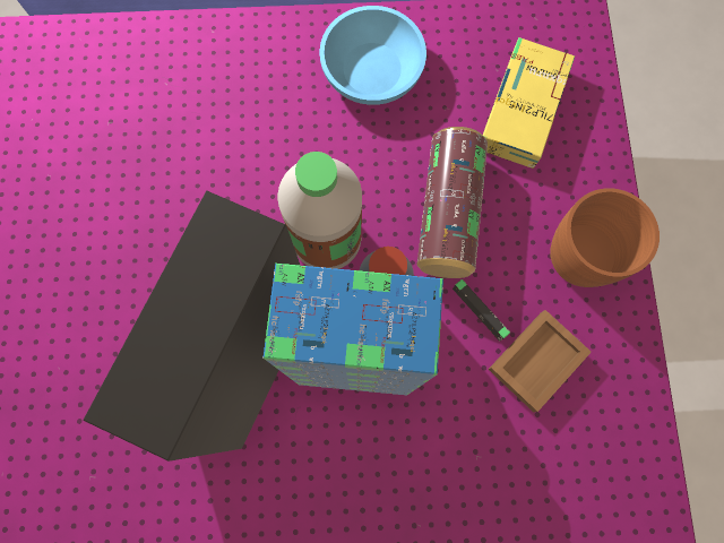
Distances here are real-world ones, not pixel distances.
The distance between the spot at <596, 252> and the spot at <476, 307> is 13.5 cm.
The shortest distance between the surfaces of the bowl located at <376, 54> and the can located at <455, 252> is 5.3 cm.
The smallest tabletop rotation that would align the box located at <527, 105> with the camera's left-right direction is 69°.
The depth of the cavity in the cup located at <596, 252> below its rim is 7.1 cm.
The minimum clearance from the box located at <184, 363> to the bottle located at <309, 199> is 2.7 cm.
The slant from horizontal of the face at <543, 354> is 0°.
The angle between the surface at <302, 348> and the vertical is 90°.
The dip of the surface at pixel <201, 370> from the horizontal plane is 0°.
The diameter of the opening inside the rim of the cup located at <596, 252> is 7.2 cm.
